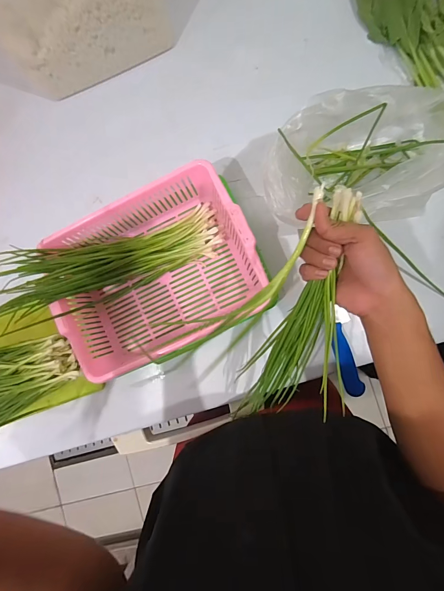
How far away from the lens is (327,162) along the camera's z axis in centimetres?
51.8

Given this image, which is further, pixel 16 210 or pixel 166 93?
pixel 16 210

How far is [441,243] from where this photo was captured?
50.5 cm

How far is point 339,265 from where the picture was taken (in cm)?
34.7

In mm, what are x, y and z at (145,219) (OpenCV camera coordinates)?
(-133, -133, 536)

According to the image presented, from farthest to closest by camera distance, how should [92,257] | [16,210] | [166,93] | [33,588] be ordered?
[16,210] > [166,93] > [92,257] > [33,588]

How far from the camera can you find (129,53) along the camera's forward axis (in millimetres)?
540

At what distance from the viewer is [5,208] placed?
670 millimetres

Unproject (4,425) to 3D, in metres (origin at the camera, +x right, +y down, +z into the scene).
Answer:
(-0.428, 0.257, 0.604)

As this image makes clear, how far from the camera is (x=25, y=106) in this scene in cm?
59.2

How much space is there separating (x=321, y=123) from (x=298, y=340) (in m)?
0.282

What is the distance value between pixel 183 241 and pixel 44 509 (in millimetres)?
1703

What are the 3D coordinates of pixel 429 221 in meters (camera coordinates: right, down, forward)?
(0.341, -0.122, 0.505)

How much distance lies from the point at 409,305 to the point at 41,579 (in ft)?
1.378

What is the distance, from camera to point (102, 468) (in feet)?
5.203

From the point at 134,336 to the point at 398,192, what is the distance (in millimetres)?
467

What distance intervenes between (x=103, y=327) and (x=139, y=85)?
0.452 m

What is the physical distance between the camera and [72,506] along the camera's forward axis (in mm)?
1539

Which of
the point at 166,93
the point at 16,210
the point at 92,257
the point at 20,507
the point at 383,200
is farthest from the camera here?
the point at 20,507

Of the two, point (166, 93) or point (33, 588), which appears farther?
point (166, 93)

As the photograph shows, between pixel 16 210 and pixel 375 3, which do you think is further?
pixel 16 210

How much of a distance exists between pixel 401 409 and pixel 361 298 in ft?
0.413

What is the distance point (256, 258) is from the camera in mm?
439
